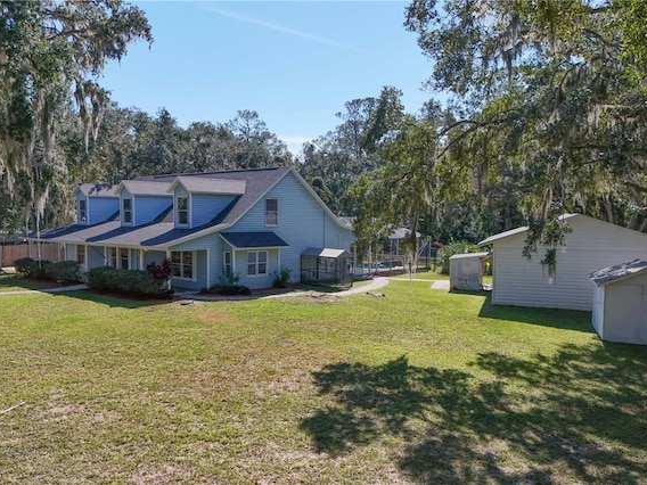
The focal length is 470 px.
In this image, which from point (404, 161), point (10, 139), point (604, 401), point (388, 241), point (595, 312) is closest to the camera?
point (604, 401)

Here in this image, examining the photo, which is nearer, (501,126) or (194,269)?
(501,126)

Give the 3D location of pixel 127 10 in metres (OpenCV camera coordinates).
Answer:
(-4.57, -5.40, 11.09)

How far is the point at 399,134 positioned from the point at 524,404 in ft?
22.1

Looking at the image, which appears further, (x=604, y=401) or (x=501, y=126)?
(x=501, y=126)

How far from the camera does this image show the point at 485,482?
4.79m

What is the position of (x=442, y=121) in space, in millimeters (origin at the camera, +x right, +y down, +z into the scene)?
(2884, -2937, 11267)

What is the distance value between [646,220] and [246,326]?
797 inches

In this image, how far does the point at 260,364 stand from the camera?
8.87 meters

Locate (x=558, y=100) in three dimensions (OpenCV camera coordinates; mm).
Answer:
(4477, -2699, 8781)

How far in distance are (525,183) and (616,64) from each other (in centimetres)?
304

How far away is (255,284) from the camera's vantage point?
2021 centimetres

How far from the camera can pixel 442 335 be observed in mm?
11716

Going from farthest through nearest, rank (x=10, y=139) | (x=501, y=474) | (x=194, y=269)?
(x=194, y=269)
(x=10, y=139)
(x=501, y=474)

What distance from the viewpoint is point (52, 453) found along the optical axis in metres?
5.40

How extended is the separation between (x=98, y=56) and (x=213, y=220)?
9.91 m

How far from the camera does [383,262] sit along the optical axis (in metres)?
32.7

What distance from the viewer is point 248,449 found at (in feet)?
18.1

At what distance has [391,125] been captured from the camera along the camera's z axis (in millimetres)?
11333

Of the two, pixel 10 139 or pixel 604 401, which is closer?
pixel 604 401

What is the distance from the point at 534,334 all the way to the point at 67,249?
920 inches

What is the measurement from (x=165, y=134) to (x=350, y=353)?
4055 centimetres

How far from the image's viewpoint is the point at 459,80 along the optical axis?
10324 mm
